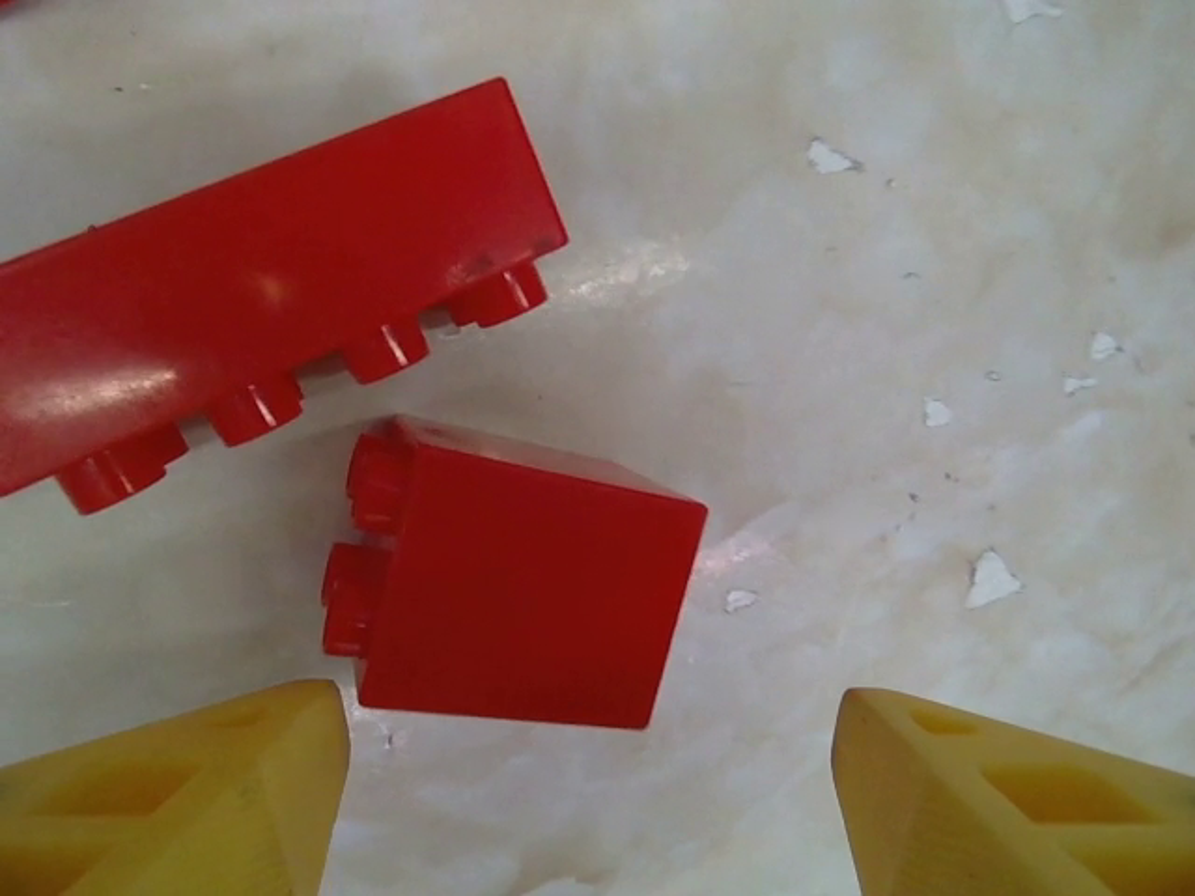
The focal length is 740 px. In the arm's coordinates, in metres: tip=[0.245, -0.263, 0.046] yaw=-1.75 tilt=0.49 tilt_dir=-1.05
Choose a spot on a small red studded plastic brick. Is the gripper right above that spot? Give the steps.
Small red studded plastic brick: pixel (514, 581)
Where the gripper would land: (588, 719)
Gap right in the image ≈ -0.010 m
Gap up in the image ≈ 0.020 m
Image right, in the arm's axes = (cos(yaw), sin(yaw)) = (cos(-1.75), sin(-1.75)) = (-0.178, -0.984)
Image up, in the arm's axes = (-sin(yaw), cos(yaw)) = (0.984, -0.178)
Move = gap right × image right + gap up × image up = -0.010 × (-0.178, -0.984) + 0.020 × (0.984, -0.178) = (0.021, 0.006) m
New position = tip + move = (0.245, -0.263) + (0.021, 0.006) = (0.266, -0.257) m
Distance to move = √(0.021² + 0.006²) = 0.022 m
Lined up (within 0.02 m)? 0.022 ≥ 0.02, so no
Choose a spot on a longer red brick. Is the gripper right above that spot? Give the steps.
Longer red brick: pixel (264, 280)
Where the gripper would land: (588, 719)
Gap right in the image ≈ -0.035 m
Gap up in the image ≈ 0.055 m
Image right, in the arm's axes = (cos(yaw), sin(yaw)) = (cos(-1.75), sin(-1.75)) = (-0.178, -0.984)
Image up, in the arm's axes = (-sin(yaw), cos(yaw)) = (0.984, -0.178)
Move = gap right × image right + gap up × image up = -0.035 × (-0.178, -0.984) + 0.055 × (0.984, -0.178) = (0.060, 0.025) m
New position = tip + move = (0.245, -0.263) + (0.060, 0.025) = (0.305, -0.238) m
Distance to move = √(0.060² + 0.025²) = 0.065 m
Lined up (within 0.02 m)? 0.065 ≥ 0.02, so no
